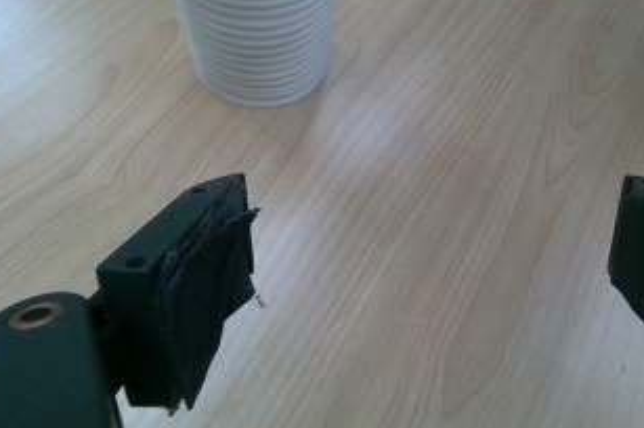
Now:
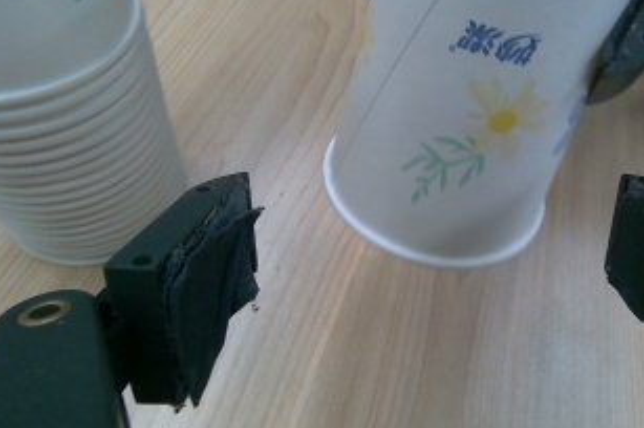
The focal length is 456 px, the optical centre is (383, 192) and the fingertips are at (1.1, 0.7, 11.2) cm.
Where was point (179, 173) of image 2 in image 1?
[328, 46]
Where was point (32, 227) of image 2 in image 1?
[214, 55]
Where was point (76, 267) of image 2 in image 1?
[240, 105]
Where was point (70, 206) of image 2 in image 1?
[247, 44]
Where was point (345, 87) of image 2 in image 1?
[471, 8]
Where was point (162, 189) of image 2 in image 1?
[316, 54]
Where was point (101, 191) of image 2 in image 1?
[275, 38]
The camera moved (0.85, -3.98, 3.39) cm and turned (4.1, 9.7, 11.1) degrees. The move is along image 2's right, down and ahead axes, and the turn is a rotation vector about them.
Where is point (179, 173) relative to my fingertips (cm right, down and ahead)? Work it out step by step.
In image 1: (328, 46)
Lens distortion: small
Corrected for the turn = (328, 46) rotated by (-4.1, -9.7, -11.1) degrees = (225, 97)
Disparity in y = 97 − 173 = -76 px
Pixels from centre = 97 − 192 = -95 px
Depth = (focal length × move down − pixels from centre × move ahead) / disparity = (456 × (-3.98) − (-95) × 3.39) / (-76) = (-1814.88 − (-322.05)) / (-76) = -1492.83 / (-76) = 19.6 cm
Right of the camera = (x − centre x) × depth / focal length = (179 − 383) × 19.6 / 456 = -8.8 cm
Down from the camera = (y − centre y) × depth / focal length = (173 − 192) × 19.6 / 456 = -0.8 cm
From the fingertips = (right, down, depth) − fingertips = (-8.8, -0.8, 19.6) − (1.1, 0.7, 11.2) = (-9.9, -1.5, 8.4) cm
Would the fingertips close on that exact spot? no
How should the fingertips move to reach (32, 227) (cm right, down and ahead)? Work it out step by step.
In image 1: (214, 55)
Lens distortion: small
Corrected for the turn = (214, 55) rotated by (-4.1, -9.7, -11.1) degrees = (101, 125)
Disparity in y = 125 − 227 = -102 px
Pixels from centre = 125 − 192 = -67 px
Depth = (focal length × move down − pixels from centre × move ahead) / disparity = (456 × (-3.98) − (-67) × 3.39) / (-102) = (-1814.88 − (-227.13)) / (-102) = -1587.75 / (-102) = 15.6 cm
Right of the camera ≈ -12.2 cm
Down from the camera ≈ 1.2 cm
From the fingertips = (right, down, depth) − fingertips = (-12.2, 1.2, 15.6) − (1.1, 0.7, 11.2) = (-13.3, 0.5, 4.4) cm
Would the fingertips close on that exact spot? no
